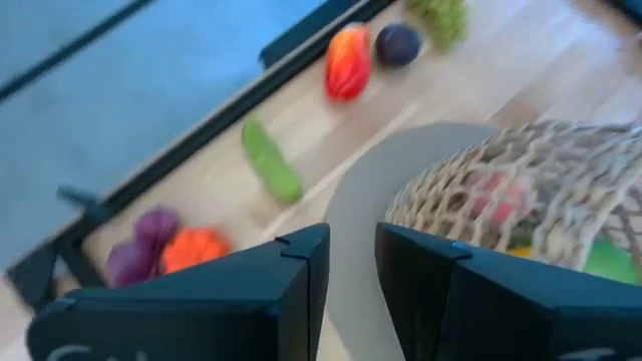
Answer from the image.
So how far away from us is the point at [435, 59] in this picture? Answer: ~20 inches.
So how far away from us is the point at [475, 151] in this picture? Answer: ~13 inches.
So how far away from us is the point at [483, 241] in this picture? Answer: ~10 inches.
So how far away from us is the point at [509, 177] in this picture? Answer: ~10 inches.
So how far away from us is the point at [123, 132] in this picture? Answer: ~54 inches.
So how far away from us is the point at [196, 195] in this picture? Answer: ~17 inches.
